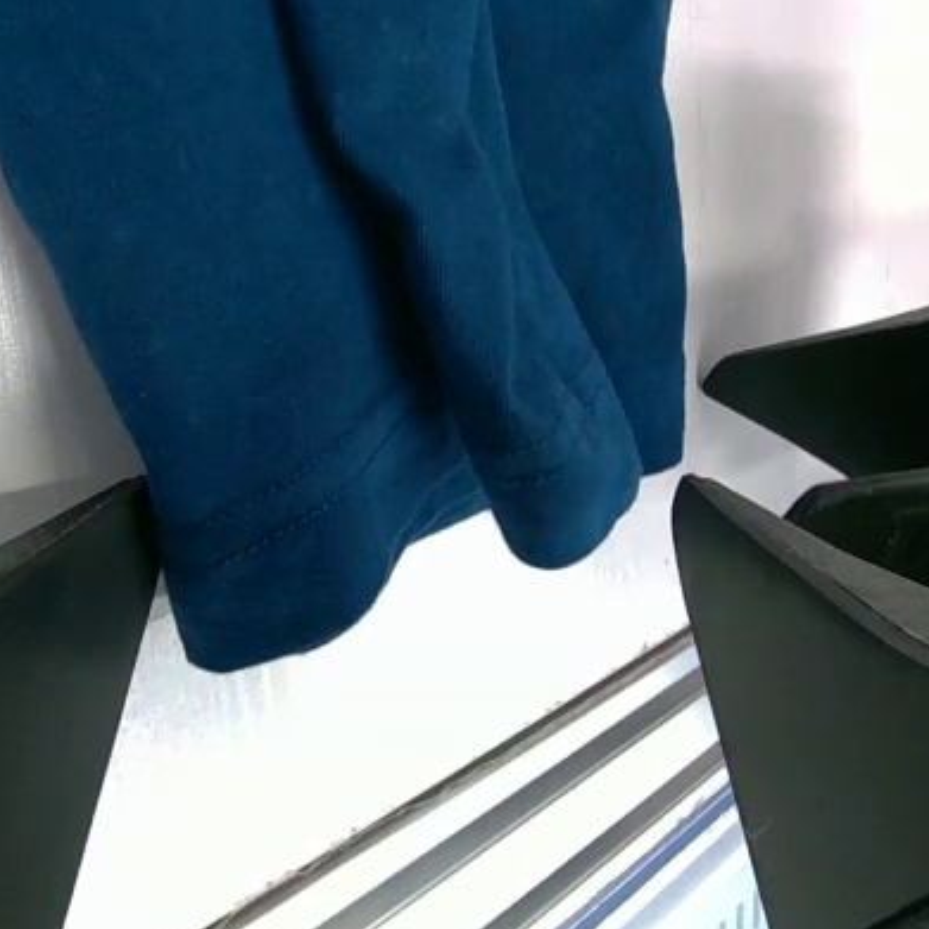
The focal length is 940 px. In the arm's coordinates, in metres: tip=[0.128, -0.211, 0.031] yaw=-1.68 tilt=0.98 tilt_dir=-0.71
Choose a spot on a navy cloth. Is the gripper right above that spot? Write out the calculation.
Navy cloth: at (317, 67)
Going straight down, the gripper lands at: (382, 491)
Error right in the picture ≈ -0.012 m
Error up in the picture ≈ 0.066 m
Picture right, in the arm's axes = (cos(yaw), sin(yaw)) = (cos(-1.68), sin(-1.68)) = (-0.109, -0.994)
Picture up, in the arm's axes = (-sin(yaw), cos(yaw)) = (0.994, -0.109)
Move = error right × picture right + error up × picture up = -0.012 × (-0.109, -0.994) + 0.066 × (0.994, -0.109) = (0.067, 0.005) m
New position = tip + move = (0.128, -0.211) + (0.067, 0.005) = (0.195, -0.206) m
Distance to move = √(0.067² + 0.005²) = 0.067 m
Lined up (within 0.02 m)? 0.067 ≥ 0.02, so no
